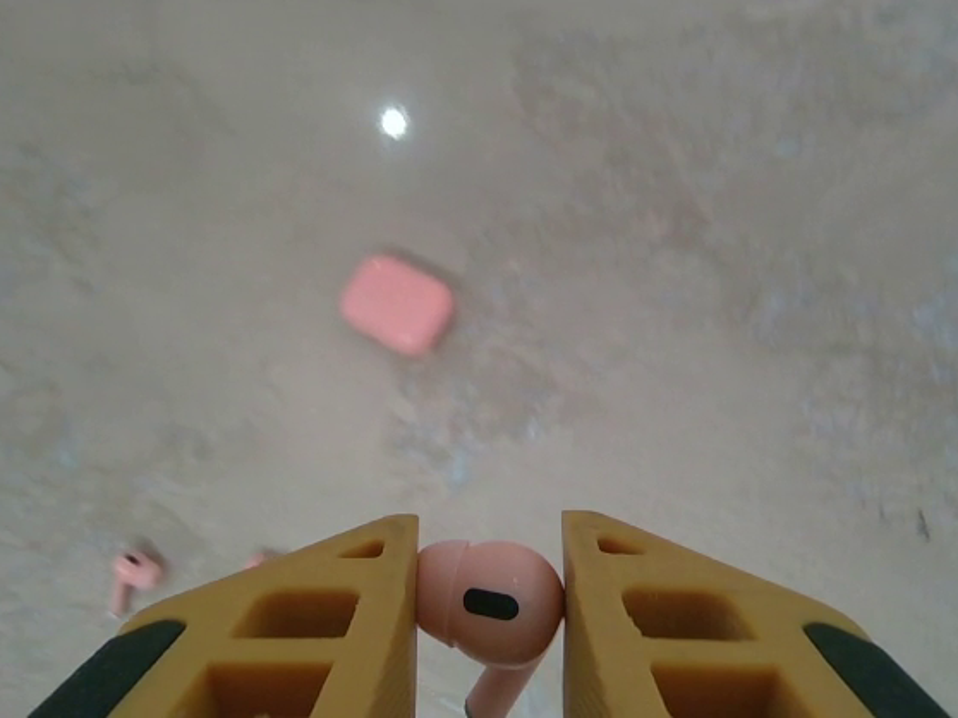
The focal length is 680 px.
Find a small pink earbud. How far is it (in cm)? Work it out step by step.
Pixel: (139, 571)
Endpoints: (112, 593), (154, 555)
Size in the image = √((154 − 112)² + (593 − 555)²) = 57 px
Physical size ≈ 2.8 cm
Distance from the camera = focal length × physical size ÷ size in the image = 680 × 2.8 ÷ 57 = 33.4 cm
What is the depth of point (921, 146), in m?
0.37
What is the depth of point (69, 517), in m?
0.36
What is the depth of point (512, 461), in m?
0.34
